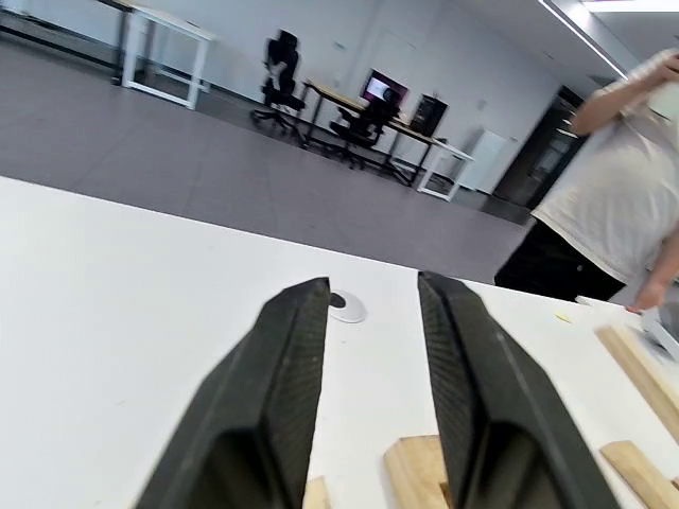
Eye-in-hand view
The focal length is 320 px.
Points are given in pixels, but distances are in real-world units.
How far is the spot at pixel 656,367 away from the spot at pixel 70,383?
approx 0.848 m

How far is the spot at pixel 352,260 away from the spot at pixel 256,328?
approx 0.456 m

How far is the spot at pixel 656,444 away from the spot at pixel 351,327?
approx 0.464 m

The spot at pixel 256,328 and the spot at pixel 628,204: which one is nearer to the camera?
The spot at pixel 256,328 is closer.

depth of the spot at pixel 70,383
Roughly 0.208 m.

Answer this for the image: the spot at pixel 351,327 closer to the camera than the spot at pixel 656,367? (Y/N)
Y.

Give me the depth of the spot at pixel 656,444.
0.441 m from the camera.

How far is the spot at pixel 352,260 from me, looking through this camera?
Roughly 0.522 m.

